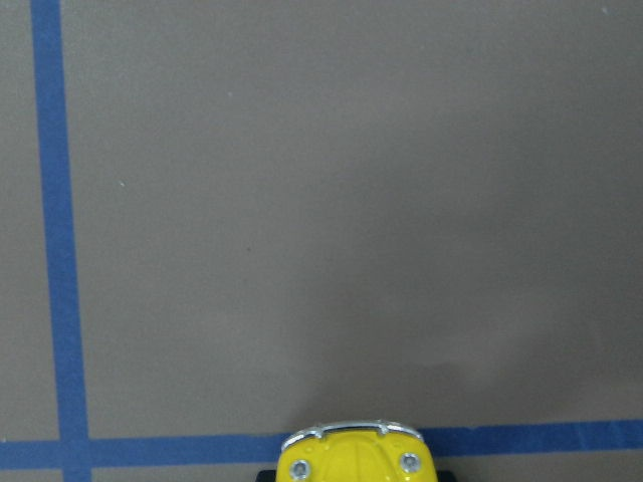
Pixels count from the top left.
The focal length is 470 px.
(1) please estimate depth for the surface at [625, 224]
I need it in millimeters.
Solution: Approximately 157 millimeters.
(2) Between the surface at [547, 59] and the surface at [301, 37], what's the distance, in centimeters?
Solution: Best guess: 8.3 centimeters.
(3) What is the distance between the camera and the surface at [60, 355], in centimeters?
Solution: About 16.3 centimeters from the camera.
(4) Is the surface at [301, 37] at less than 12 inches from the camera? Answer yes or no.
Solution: Yes.
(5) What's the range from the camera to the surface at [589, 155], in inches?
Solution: Approximately 6.2 inches.
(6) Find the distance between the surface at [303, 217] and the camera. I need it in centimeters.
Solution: About 15.9 centimeters.
